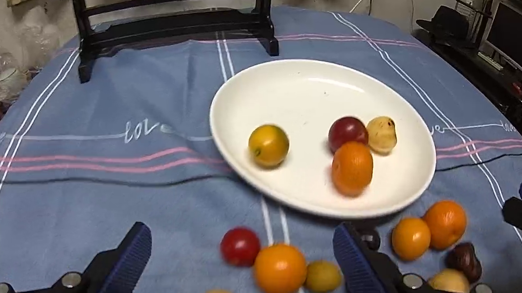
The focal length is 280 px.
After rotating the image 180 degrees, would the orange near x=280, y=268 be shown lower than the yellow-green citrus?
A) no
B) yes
A)
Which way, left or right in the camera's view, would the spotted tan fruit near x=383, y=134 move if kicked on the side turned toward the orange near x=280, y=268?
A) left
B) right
B)
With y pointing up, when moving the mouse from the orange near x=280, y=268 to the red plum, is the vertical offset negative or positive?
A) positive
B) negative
A)
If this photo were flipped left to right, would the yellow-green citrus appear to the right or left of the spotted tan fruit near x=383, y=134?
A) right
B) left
A)
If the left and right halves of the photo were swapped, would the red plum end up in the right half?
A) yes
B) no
B)
